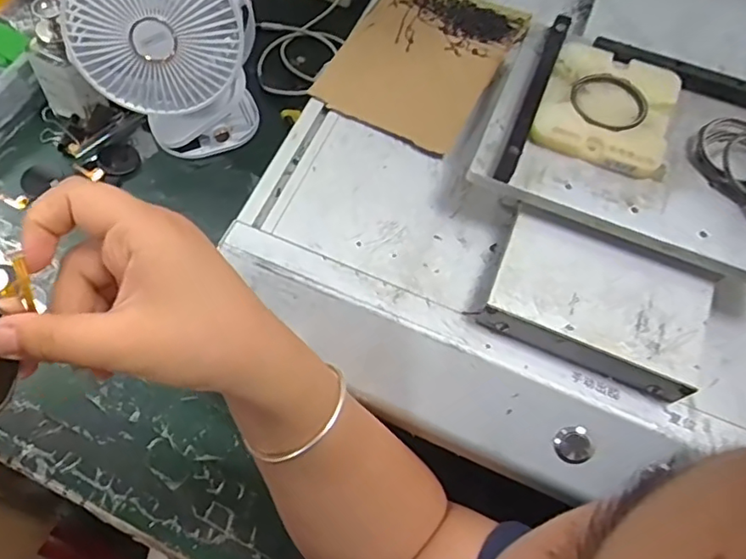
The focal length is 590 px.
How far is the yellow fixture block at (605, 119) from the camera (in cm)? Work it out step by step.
Edge pixels: (539, 104), (667, 144)
Actual span ≈ 8.3 cm
Span in the image = √((667 − 539)² + (144 − 104)²) = 134 px
Distance from the camera = focal length × actual span ÷ span in the image = 590 × 8.3 ÷ 134 = 36.5 cm
